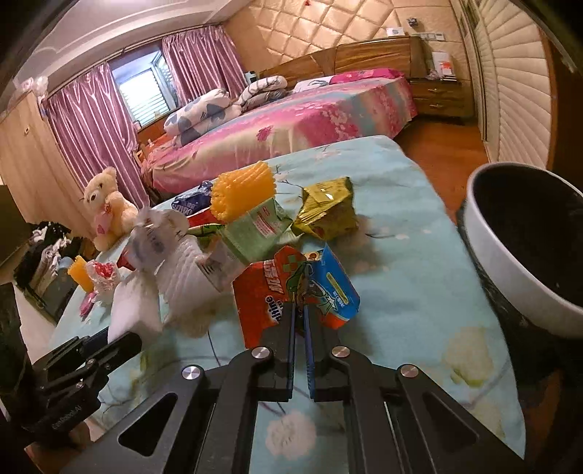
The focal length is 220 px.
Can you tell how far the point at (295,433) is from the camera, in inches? 3.9
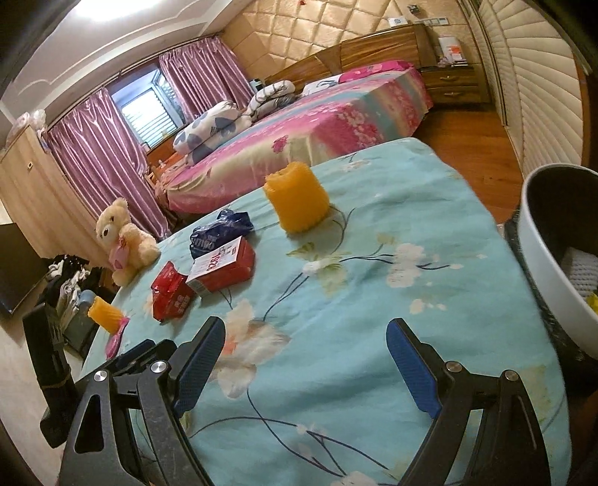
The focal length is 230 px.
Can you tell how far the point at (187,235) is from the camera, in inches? 18.7
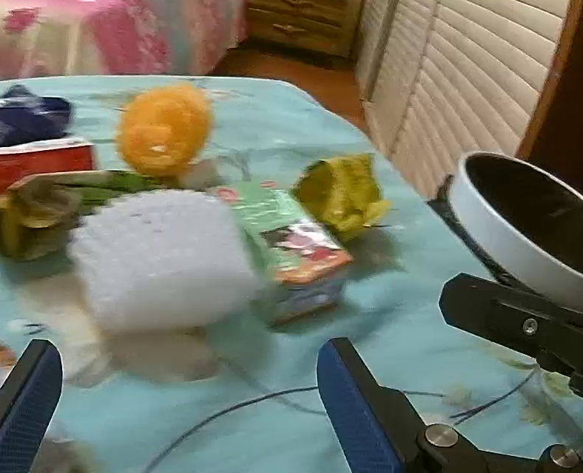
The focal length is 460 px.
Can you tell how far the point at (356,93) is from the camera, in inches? 82.0
